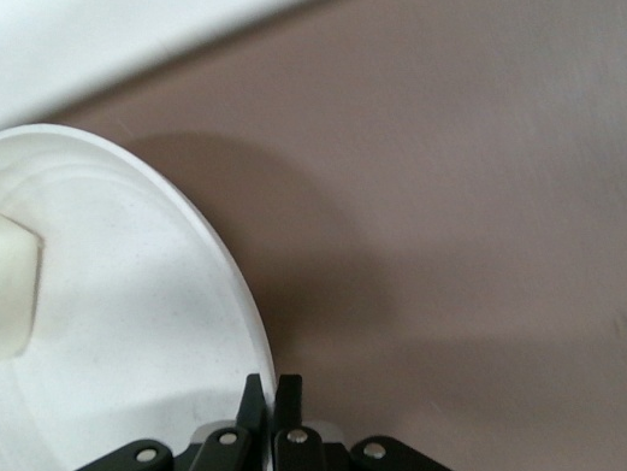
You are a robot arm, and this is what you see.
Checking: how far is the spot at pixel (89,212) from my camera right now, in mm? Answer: 198 mm
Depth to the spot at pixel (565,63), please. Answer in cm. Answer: 16.5 cm
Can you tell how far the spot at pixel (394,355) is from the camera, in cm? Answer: 19.1 cm
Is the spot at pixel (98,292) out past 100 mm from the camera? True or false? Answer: true
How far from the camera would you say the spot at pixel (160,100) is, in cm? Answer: 21.3 cm
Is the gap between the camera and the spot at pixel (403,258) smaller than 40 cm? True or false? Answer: true
